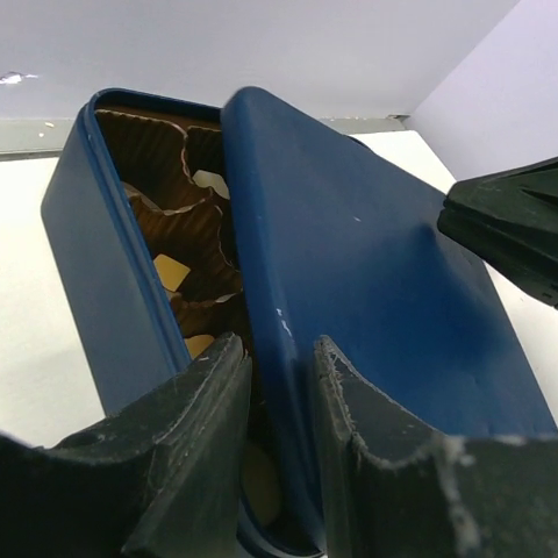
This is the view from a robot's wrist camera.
Q: You're trying to reach the dark blue gridded box @ column 356, row 276. Move left or right?
A: Right
Q: What advance is still needed to bring the fingertips level with the dark blue gridded box @ column 356, row 276?
A: 4.8 cm
